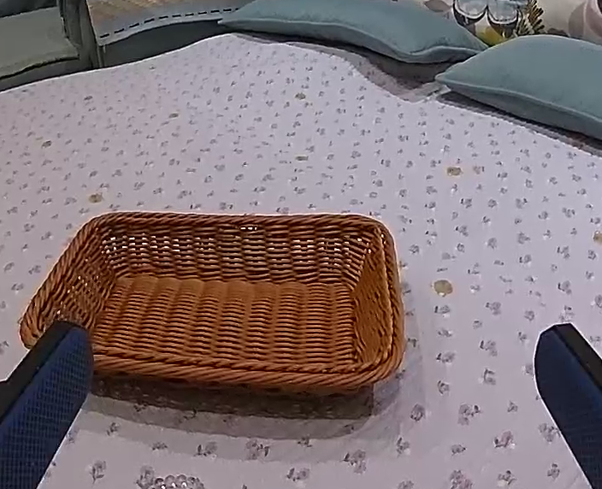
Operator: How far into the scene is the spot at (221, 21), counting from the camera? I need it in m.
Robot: 1.268
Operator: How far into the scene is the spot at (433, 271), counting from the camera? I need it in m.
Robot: 0.514
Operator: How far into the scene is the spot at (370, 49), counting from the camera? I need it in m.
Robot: 1.029
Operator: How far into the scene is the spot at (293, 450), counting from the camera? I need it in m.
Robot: 0.352
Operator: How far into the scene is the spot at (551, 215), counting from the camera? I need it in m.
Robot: 0.589
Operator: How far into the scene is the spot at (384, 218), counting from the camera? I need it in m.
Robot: 0.604
